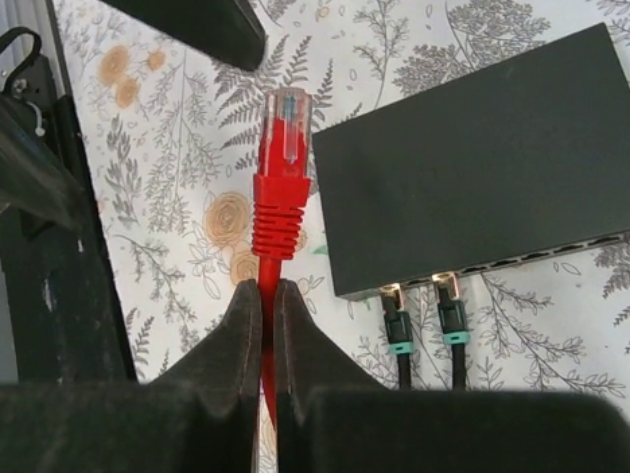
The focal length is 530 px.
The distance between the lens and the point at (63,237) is 45.2 centimeters.
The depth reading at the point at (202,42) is 15.6 centimeters.
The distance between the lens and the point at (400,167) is 28.7 centimeters.
